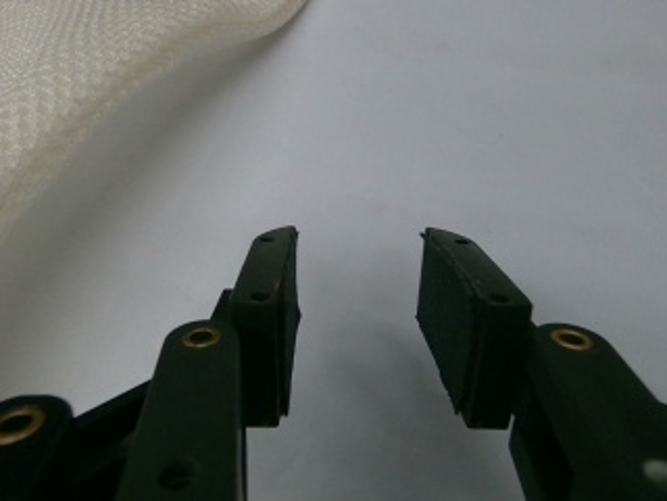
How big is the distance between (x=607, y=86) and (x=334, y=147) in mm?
103

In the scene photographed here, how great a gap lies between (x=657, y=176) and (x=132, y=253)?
16.8 centimetres

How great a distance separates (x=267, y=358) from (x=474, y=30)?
179 mm

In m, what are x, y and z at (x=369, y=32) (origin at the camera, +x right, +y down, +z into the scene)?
(0.016, -0.097, 0.201)

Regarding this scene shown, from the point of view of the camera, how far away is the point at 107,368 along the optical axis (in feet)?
0.40

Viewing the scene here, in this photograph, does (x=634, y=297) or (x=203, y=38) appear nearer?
(x=634, y=297)

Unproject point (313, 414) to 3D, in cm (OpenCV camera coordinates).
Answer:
(-0.5, 4.1, 11.2)

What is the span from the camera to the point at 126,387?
0.390 ft

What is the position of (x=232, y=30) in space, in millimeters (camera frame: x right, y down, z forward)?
(-41, -90, 184)

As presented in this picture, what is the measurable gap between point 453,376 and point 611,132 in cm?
12.1

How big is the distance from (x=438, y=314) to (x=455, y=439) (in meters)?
0.04

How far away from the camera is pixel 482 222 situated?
14.0cm

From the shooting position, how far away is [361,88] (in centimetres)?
17.9

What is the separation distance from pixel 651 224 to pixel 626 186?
0.049ft

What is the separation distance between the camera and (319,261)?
13.7 centimetres

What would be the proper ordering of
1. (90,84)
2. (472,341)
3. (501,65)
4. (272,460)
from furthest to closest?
1. (501,65)
2. (90,84)
3. (272,460)
4. (472,341)

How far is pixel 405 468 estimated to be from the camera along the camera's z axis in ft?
0.34

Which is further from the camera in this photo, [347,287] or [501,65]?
[501,65]

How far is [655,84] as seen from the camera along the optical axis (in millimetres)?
167

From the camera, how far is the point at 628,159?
14.9cm

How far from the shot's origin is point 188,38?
165 mm

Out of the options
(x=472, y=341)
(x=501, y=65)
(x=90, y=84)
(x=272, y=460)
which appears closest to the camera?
(x=472, y=341)

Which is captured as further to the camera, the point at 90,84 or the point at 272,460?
the point at 90,84
